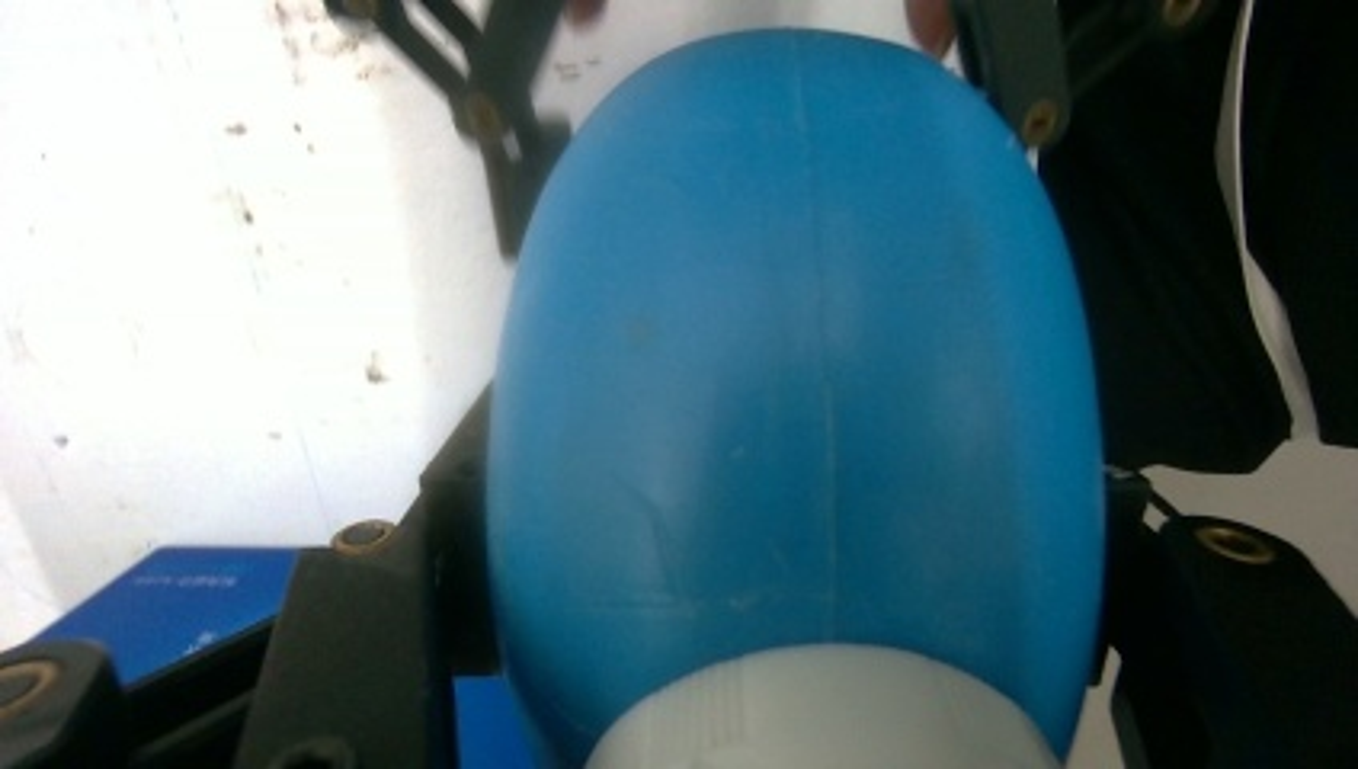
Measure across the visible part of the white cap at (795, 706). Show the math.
Physical span ≈ 3.4 cm
Endpoints: (635, 706), (1016, 706)
Span in pixels = 1016 - 635 = 381 px
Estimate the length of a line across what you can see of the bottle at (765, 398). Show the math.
Physical span ≈ 6.3 cm
Endpoints: (494, 398), (1096, 398)
Span in pixels = 1096 - 494 = 602 px
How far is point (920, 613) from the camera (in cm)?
6.5
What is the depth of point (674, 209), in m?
0.070
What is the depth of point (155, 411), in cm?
30.1
